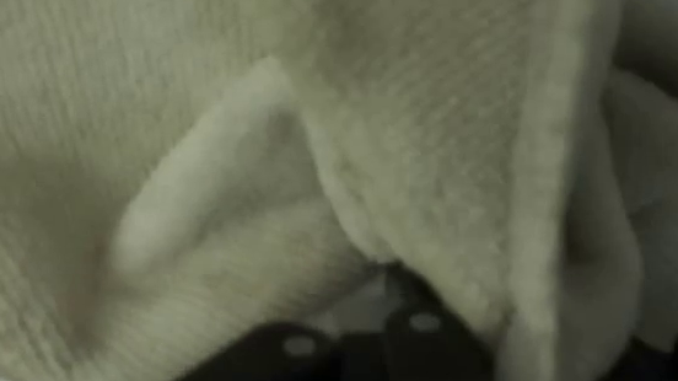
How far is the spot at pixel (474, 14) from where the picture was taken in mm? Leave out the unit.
137
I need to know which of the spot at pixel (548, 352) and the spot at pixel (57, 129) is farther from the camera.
spot at pixel (57, 129)
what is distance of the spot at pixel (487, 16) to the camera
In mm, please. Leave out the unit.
137
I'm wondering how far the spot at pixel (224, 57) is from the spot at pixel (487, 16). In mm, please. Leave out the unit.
48
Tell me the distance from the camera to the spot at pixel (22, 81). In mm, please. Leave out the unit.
157
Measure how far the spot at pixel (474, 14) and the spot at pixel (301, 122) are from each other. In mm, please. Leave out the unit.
34
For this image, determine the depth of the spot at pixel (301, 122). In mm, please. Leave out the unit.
152
